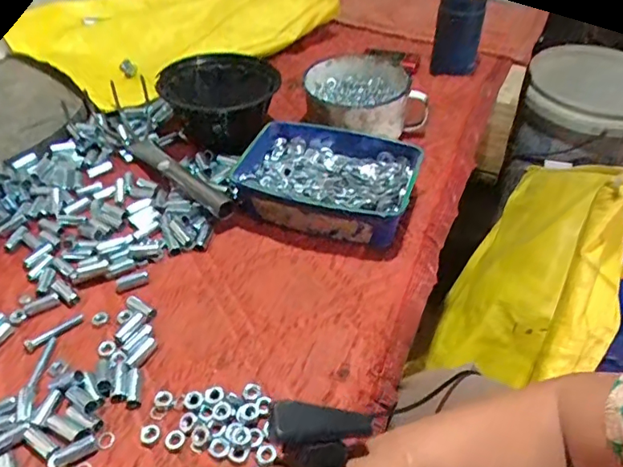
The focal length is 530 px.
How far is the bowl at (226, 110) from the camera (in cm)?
73.5
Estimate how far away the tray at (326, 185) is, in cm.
65.1
